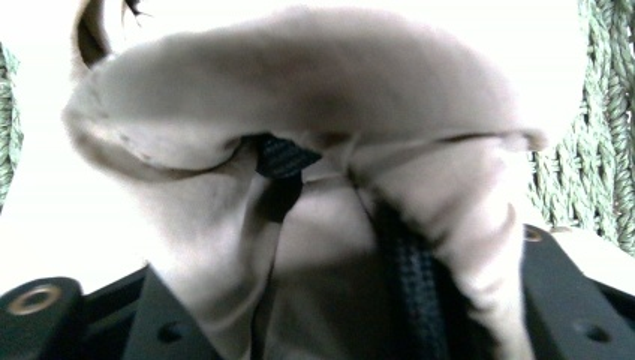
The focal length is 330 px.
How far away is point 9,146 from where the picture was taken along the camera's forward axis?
121 millimetres

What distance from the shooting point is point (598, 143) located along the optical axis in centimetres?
14.0

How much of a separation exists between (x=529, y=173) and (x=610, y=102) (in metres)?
0.047

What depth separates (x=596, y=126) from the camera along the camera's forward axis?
13.9 cm

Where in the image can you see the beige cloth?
[322, 74]

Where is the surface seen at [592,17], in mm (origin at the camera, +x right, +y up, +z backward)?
(118, 70, -139)

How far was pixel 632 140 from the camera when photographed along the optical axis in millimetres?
135

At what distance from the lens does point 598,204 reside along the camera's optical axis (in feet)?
0.456

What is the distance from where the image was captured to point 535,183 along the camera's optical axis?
0.455ft

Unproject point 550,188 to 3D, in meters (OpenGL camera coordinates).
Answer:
(0.100, -0.003, -0.139)

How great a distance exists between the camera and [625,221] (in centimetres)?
13.9

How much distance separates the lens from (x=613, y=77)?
13.8 cm
